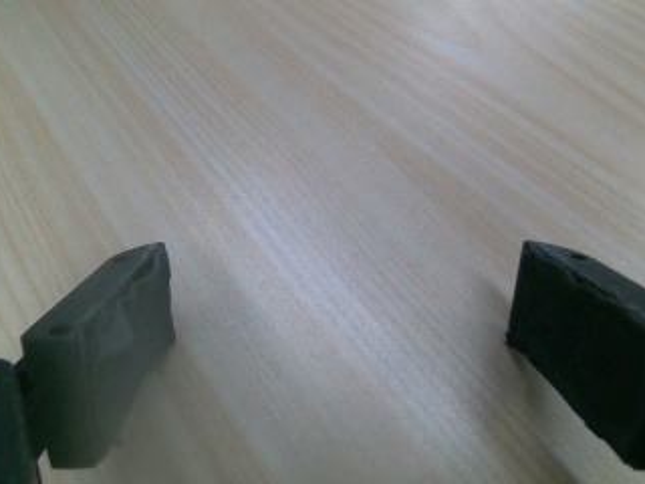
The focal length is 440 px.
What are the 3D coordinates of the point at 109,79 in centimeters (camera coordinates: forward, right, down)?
(14.3, -7.1, -5.4)

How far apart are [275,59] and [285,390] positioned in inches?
4.29

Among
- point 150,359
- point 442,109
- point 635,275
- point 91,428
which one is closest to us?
point 91,428

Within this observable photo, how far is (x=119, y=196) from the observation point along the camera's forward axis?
12.1 centimetres

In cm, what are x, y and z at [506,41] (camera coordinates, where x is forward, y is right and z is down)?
(15.6, 6.5, -7.1)

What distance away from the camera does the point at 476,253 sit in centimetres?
11.7

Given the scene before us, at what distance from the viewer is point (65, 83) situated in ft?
0.463

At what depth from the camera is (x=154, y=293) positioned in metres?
0.081

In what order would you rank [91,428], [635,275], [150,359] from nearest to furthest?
[91,428] < [150,359] < [635,275]

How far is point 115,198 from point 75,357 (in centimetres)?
7.2

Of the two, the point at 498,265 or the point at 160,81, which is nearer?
the point at 498,265

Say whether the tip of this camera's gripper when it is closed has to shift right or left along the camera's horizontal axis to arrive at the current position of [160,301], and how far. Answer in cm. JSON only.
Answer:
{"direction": "left", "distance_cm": 3.5}

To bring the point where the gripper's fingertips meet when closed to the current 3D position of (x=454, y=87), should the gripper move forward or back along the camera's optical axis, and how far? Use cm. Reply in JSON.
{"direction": "forward", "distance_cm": 3.3}

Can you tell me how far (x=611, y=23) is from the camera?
6.37 inches

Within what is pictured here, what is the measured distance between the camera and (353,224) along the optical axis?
11.9cm

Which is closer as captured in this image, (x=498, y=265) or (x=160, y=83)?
(x=498, y=265)

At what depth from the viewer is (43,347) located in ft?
0.190

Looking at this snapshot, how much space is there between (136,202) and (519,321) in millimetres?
101

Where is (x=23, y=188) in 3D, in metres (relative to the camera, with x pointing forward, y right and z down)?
(0.121, -0.086, -0.015)

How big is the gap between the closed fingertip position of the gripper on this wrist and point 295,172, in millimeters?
34

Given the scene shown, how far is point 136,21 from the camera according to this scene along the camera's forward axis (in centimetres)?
15.7

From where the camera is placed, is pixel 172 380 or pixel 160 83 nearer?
pixel 172 380

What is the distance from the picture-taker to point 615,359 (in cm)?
7.1

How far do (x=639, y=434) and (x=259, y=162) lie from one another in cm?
10.4

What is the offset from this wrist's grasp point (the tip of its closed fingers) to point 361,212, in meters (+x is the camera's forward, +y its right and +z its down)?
(0.009, 0.007, -0.017)

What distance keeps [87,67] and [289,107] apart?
0.072 metres

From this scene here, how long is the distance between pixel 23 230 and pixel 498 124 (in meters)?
0.142
